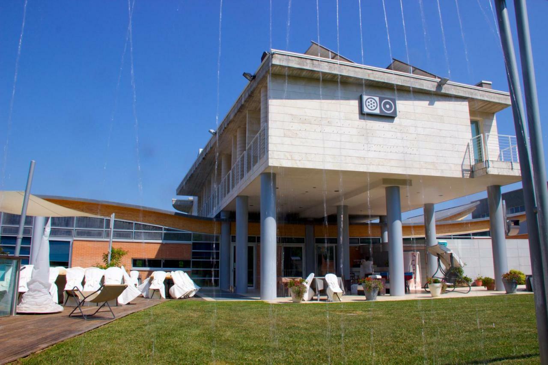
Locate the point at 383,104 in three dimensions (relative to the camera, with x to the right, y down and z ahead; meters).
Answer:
(4.41, -3.14, 17.64)

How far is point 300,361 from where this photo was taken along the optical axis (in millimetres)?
5242

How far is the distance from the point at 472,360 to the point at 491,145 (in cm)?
1730

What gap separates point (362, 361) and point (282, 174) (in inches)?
482

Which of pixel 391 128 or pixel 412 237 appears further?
pixel 412 237

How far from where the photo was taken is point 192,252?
2475cm

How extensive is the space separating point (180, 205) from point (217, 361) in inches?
1849

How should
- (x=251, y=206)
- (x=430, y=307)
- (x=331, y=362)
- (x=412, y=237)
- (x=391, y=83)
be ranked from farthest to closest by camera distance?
1. (x=412, y=237)
2. (x=251, y=206)
3. (x=391, y=83)
4. (x=430, y=307)
5. (x=331, y=362)

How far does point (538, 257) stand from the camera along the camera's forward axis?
412 centimetres

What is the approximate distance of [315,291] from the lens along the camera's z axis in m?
16.8

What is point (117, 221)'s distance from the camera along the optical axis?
913 inches

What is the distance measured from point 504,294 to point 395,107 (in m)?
8.36

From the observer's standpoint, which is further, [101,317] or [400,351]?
[101,317]

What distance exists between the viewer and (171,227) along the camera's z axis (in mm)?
24328

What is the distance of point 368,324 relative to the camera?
8.24m

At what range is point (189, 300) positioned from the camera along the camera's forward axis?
52.1 ft

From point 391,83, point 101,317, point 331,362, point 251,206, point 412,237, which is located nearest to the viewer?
point 331,362

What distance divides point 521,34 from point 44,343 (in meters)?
6.80

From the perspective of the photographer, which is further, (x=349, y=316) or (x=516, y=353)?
(x=349, y=316)

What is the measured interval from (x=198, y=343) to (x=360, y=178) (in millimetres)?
13160

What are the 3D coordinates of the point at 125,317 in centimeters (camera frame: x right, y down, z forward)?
(-318, 290, 938)

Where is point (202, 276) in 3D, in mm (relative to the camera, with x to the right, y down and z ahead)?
(-4059, 5338, 24938)

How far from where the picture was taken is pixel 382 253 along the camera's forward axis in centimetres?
2581
